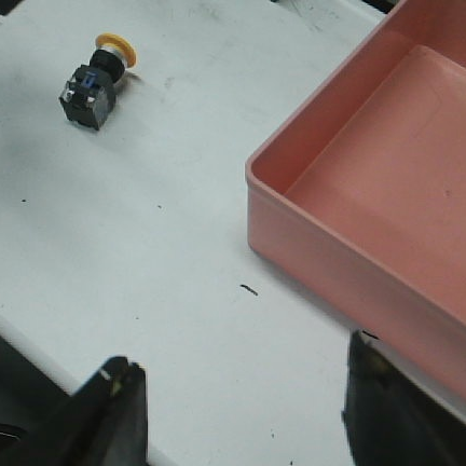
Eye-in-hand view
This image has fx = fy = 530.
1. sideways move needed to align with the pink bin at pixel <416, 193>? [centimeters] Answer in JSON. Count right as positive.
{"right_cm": 15.2}
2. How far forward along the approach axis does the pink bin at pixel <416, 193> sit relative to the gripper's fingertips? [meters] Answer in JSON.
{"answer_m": 0.347}
